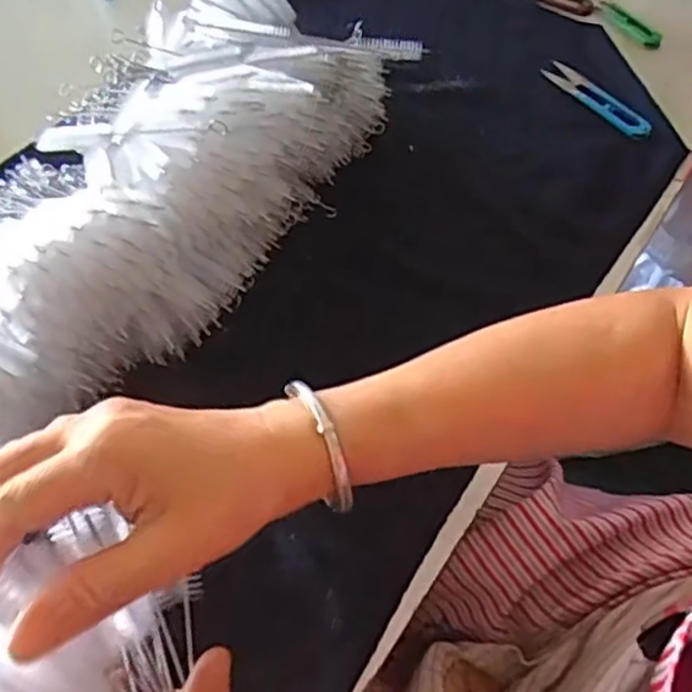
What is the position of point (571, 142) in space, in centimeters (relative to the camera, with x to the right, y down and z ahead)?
(19.9, -17.9, 62.2)

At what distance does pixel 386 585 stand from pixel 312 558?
4.7 cm

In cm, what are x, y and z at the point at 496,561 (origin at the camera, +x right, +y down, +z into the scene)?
(10.0, 13.9, 49.6)

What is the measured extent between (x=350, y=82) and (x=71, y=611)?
16.13 inches

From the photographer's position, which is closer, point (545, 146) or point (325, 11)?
point (545, 146)

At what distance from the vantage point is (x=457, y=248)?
572 millimetres

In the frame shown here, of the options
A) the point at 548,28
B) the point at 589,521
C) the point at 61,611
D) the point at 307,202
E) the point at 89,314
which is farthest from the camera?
the point at 548,28

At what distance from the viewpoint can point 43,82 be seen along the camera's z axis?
71.5 centimetres

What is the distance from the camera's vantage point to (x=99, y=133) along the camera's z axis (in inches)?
17.40

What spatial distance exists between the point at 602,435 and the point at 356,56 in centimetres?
35.9

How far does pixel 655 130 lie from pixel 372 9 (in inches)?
11.83

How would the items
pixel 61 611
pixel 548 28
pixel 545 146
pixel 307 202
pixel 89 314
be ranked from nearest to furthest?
pixel 61 611 < pixel 89 314 < pixel 307 202 < pixel 545 146 < pixel 548 28

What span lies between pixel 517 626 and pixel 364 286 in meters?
0.255

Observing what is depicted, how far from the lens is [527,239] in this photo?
57.8cm

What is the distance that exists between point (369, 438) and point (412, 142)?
1.243ft

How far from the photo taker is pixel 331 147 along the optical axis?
0.550m

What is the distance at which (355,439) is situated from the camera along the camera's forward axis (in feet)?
1.005

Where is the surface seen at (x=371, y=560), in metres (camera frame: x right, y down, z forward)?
(0.016, 0.126, 0.458)

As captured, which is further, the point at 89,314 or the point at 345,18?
the point at 345,18

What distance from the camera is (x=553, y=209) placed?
0.598 m

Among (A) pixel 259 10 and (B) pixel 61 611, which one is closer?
(B) pixel 61 611

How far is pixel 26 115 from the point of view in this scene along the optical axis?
69.4 centimetres

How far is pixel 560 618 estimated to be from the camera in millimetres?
493
